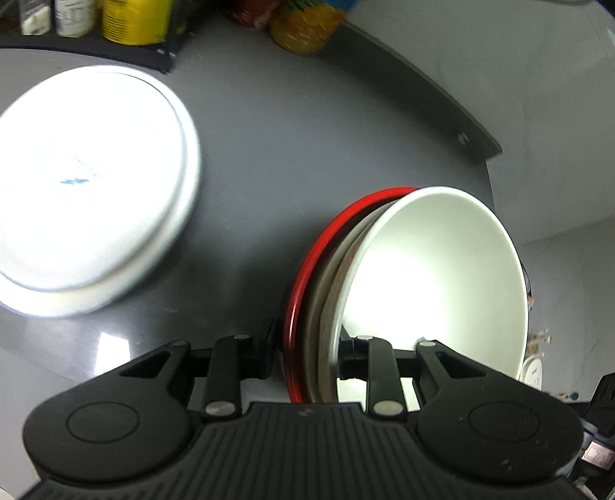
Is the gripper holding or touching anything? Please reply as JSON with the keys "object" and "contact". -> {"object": "nested bowl-like dishes", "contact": "fingers overlap the dishes in view, but a firm grip can't be confirmed"}
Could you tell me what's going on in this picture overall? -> A black gripper reaches in from the bottom of the view toward a nested group of round, bowl-like dishes on a dark grey surface. A stack of white plates or shallow dishes sits to the left, and some colourful containers are partly visible along the top edge.
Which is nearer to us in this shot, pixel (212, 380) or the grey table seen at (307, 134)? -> pixel (212, 380)
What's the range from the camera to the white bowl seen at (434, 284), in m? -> 0.218 m
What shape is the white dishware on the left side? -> It is round.
